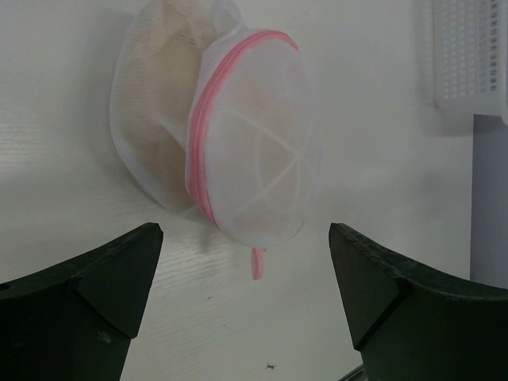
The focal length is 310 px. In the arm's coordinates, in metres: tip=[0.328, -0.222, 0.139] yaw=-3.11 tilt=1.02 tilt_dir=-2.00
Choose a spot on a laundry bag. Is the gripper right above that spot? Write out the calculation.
Laundry bag: pixel (210, 87)
Going straight down, the gripper lands at: (158, 212)
Gap right in the image ≈ -0.001 m
Gap up in the image ≈ 0.075 m
Image right, in the arm's axes = (cos(yaw), sin(yaw)) = (cos(-3.11), sin(-3.11)) = (-1.000, -0.032)
Image up, in the arm's axes = (-sin(yaw), cos(yaw)) = (0.032, -1.000)
Move = gap right × image right + gap up × image up = -0.001 × (-1.000, -0.032) + 0.075 × (0.032, -1.000) = (0.003, -0.075) m
New position = tip + move = (0.328, -0.222) + (0.003, -0.075) = (0.331, -0.297) m
Length of the move = √(0.003² + (-0.075)²) = 0.075 m
Lined up (within 0.02 m)? 0.075 ≥ 0.02, so no
